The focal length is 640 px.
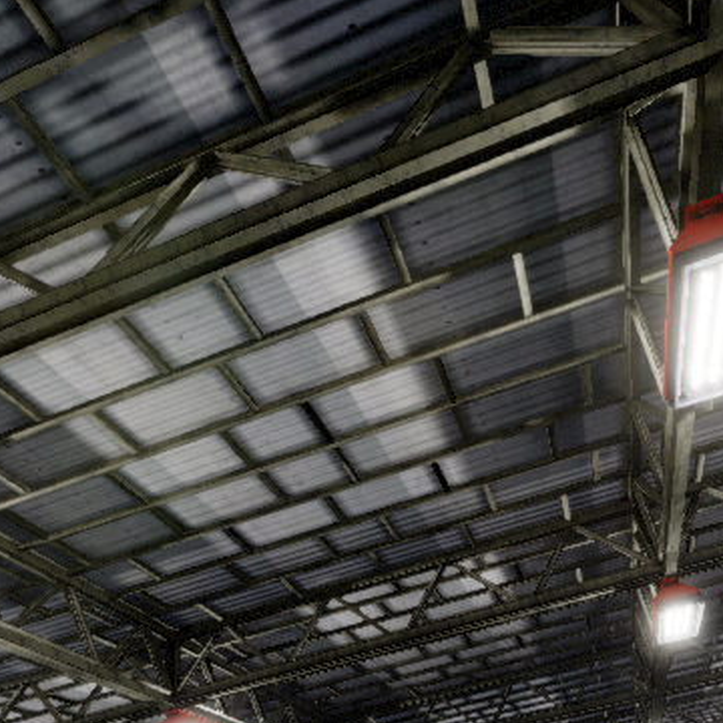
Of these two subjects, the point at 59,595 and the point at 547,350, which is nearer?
the point at 547,350

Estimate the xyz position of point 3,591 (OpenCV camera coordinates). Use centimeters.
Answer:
(-500, 320, 863)

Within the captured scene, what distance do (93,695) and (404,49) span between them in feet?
35.7

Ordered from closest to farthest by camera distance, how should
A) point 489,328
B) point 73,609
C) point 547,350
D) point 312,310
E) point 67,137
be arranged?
point 67,137 → point 312,310 → point 489,328 → point 547,350 → point 73,609

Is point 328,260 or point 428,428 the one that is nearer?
point 328,260

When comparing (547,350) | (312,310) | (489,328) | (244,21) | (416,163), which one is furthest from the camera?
(547,350)

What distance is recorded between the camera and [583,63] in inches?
177

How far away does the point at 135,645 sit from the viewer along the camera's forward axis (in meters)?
10.7

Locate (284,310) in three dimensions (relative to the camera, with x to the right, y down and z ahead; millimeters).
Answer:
(-706, -460, 5687)

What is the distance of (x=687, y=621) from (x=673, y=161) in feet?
23.2

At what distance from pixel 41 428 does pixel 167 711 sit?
6.15m

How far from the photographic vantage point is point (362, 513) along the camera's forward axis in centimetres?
874

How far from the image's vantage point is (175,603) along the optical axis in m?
9.88

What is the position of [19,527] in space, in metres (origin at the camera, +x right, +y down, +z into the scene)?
(-4.17, 2.01, 7.53)

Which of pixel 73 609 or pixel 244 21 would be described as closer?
pixel 244 21

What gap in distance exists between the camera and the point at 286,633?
11608 mm

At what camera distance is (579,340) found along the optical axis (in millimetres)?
6788

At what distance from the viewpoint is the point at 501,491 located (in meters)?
8.94

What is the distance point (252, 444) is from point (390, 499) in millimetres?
2338

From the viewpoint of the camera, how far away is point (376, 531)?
9.20 metres

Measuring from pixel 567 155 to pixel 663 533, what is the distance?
5367 mm

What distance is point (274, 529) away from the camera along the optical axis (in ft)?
28.4

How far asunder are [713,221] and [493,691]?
16.0 meters
